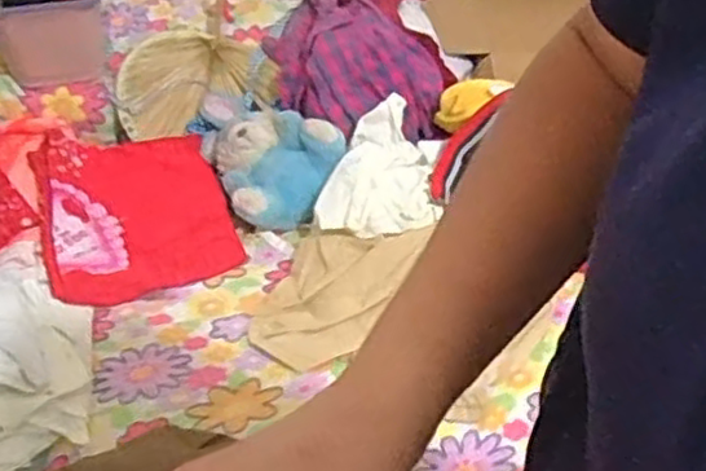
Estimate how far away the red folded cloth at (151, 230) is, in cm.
130.3
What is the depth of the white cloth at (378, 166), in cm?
128.5
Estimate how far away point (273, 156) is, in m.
1.334
